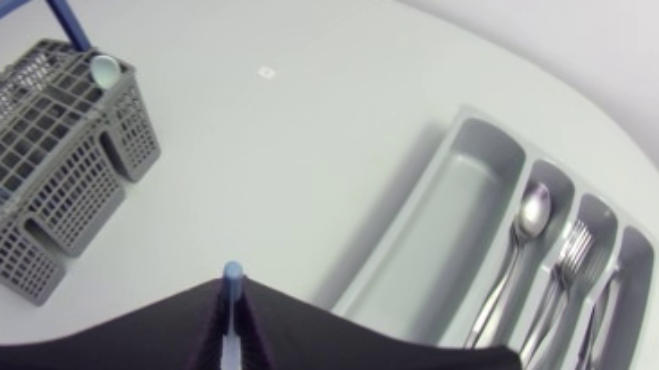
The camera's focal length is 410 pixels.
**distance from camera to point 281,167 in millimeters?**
Roughly 411 mm from the viewpoint.

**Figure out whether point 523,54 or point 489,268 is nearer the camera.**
The closer one is point 489,268.

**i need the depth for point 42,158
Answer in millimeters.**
Depth: 257 mm.

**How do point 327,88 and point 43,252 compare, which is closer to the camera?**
Should be point 43,252.

